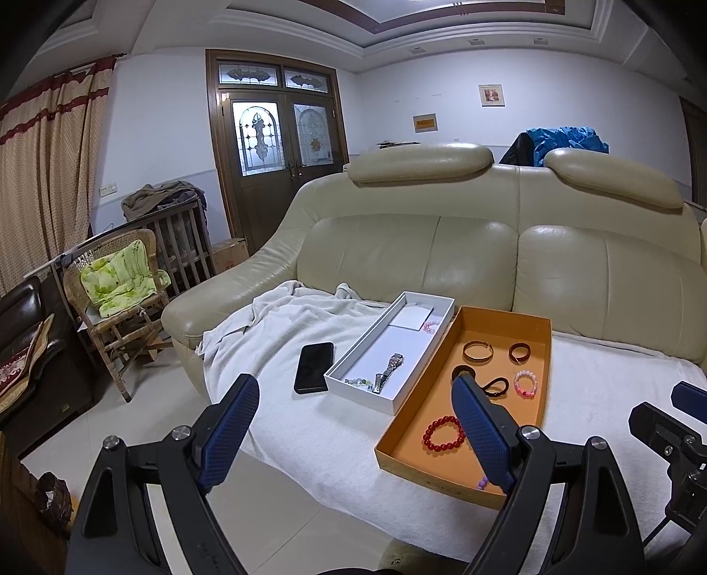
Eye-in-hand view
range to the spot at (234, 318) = 71.4 cm.
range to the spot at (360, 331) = 63.6 cm.
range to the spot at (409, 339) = 56.7 cm.
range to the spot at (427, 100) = 315.0 cm.
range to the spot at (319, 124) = 327.8 cm.
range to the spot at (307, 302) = 78.2 cm.
